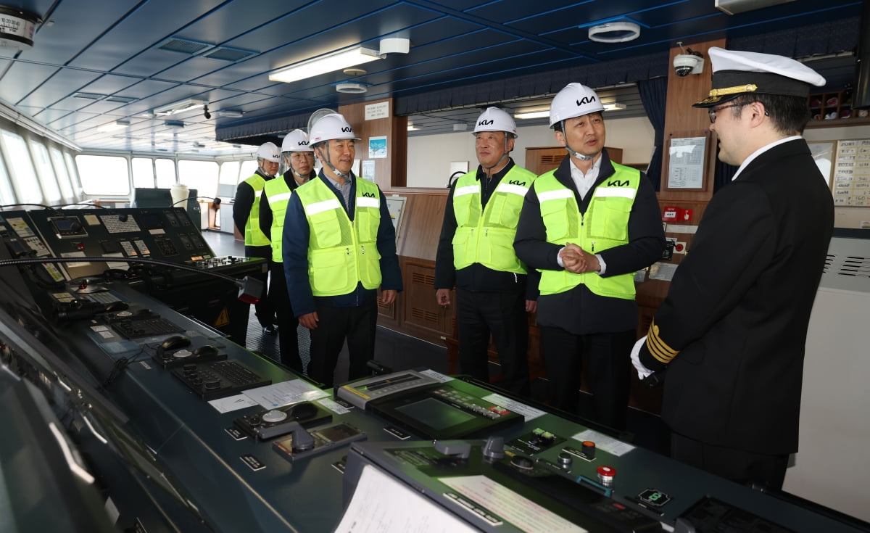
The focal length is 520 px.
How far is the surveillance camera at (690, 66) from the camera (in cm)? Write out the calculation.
Edges: (672, 64), (704, 64)
Actual size ≈ 21.2 cm
Apparent size = 704 − 672 = 32 px
Depth = focal length × actual size / apparent size = 520 × 21.2 / 32 = 344.5 cm
